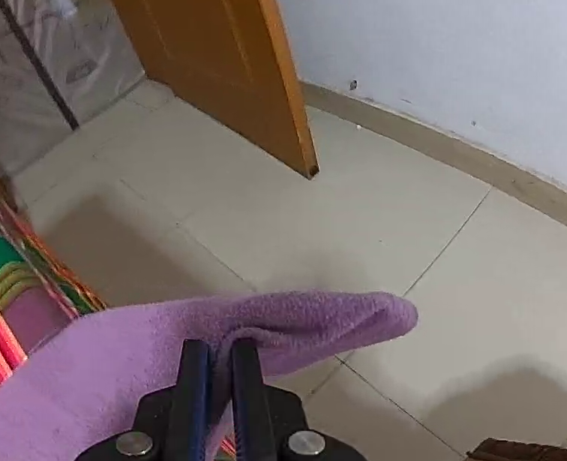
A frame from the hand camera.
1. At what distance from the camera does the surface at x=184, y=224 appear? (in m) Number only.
1.239
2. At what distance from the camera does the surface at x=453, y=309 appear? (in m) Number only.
0.908
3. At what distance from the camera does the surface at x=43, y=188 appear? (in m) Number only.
1.519
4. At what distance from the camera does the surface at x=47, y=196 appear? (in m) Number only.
1.483
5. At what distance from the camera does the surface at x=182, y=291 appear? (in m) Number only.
1.086
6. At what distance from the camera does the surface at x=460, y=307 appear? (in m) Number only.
0.907
